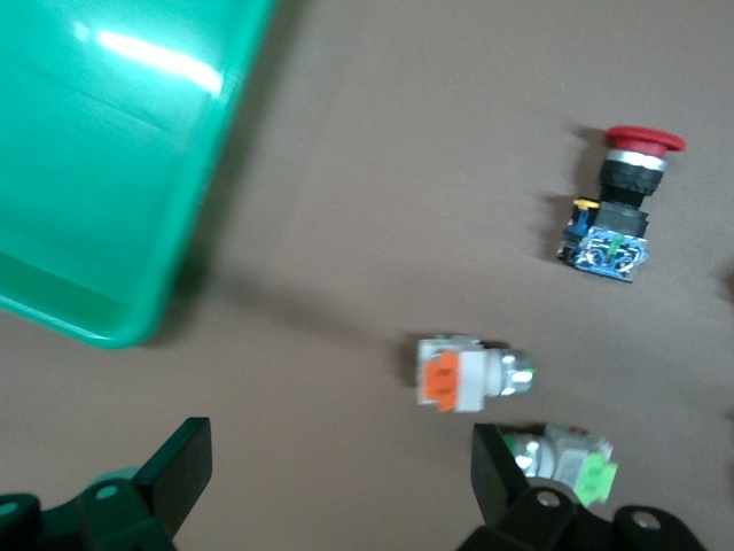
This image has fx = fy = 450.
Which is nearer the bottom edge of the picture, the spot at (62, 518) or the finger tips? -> The spot at (62, 518) is closer to the bottom edge than the finger tips.
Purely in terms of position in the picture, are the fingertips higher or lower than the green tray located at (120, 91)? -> The fingertips are lower in the picture.
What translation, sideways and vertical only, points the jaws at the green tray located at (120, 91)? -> For the TCP to aim directly at the green tray, the required in-plane correction is 129 mm left and 160 mm up.
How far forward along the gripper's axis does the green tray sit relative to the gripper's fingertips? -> The forward offset of the green tray from the gripper's fingertips along the gripper's axis is 96 mm.
